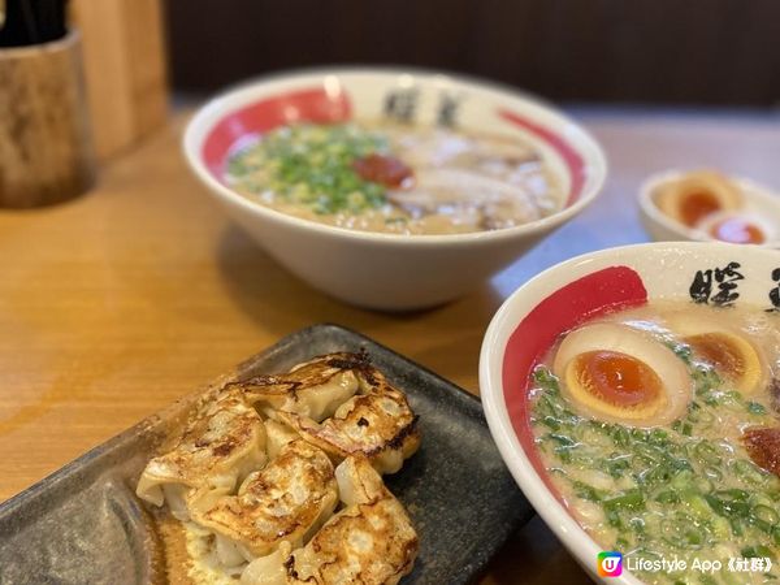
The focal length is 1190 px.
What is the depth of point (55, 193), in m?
0.646
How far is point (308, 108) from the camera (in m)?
0.676
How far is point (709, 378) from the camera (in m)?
0.464
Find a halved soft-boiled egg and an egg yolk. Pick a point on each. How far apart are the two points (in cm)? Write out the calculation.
Halved soft-boiled egg: pixel (622, 376), depth ≈ 45.3 cm
Egg yolk: pixel (618, 378), depth ≈ 45.3 cm
Difference across the image ≈ 0.2 cm
Depth difference = 45.3 − 45.3 = 0.0 cm
Total distance = √(difference across the image² + depth difference²) = √(0.2² + 0.0²) = 0.2 cm
